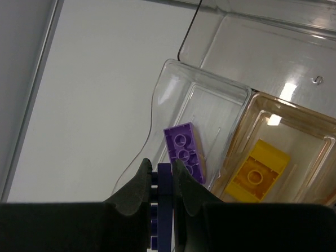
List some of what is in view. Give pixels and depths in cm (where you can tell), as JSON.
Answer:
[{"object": "yellow lego", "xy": [257, 171], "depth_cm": 19.9}, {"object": "clear containers", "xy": [209, 78]}, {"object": "thin purple lego", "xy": [163, 218], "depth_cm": 11.3}]

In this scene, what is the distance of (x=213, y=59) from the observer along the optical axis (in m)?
0.245

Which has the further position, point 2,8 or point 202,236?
point 2,8

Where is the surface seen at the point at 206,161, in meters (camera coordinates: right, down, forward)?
(0.041, 0.038, 0.237)

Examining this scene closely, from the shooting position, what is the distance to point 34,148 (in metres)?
0.363

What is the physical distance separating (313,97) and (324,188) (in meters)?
0.082

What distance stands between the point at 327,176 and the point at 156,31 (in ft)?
0.783

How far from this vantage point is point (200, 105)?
248mm

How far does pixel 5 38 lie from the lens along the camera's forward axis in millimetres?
353

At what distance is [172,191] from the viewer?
113mm

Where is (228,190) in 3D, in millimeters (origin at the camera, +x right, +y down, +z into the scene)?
(58, 62, 213)

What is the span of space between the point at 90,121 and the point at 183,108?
0.141 metres

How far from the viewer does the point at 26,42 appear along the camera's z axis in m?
0.380

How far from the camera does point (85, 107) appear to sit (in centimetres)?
32.1

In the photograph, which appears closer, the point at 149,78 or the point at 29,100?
the point at 149,78

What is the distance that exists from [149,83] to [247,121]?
0.131m

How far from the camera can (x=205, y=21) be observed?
0.824 ft

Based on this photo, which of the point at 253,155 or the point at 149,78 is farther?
the point at 149,78
